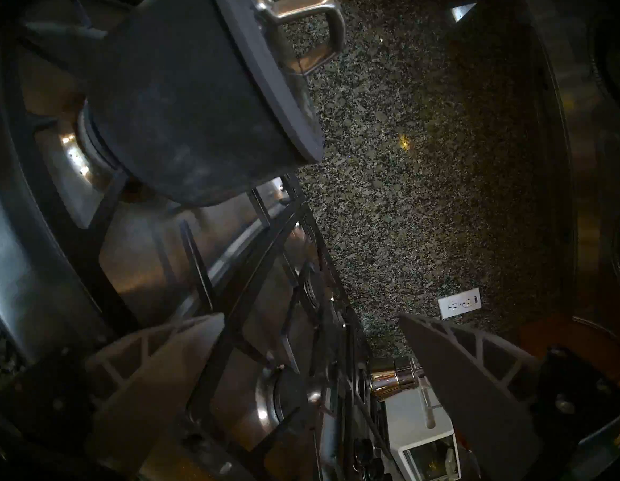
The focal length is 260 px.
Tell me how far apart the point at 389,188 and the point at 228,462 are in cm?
56.5

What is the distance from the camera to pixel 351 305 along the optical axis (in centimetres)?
71.6

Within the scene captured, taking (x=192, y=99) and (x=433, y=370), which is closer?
(x=433, y=370)

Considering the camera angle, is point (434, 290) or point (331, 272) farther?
point (434, 290)

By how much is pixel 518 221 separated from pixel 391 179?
33.4 cm

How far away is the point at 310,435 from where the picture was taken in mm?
256

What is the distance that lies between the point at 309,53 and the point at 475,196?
0.536 m

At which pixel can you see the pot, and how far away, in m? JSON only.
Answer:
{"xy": [183, 96], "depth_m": 0.115}

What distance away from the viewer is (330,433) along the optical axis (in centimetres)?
30.8

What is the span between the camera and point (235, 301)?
20.7cm

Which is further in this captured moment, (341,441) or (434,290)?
(434,290)

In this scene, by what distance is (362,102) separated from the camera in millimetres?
527

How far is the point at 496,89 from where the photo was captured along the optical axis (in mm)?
473

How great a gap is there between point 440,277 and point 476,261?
9.8 cm

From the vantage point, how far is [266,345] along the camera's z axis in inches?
9.43

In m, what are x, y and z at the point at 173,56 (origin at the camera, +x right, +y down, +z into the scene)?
(-0.062, -0.084, 0.105)

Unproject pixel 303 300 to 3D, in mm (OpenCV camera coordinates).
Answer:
(-10, 86, 367)

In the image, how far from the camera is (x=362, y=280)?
68.3cm
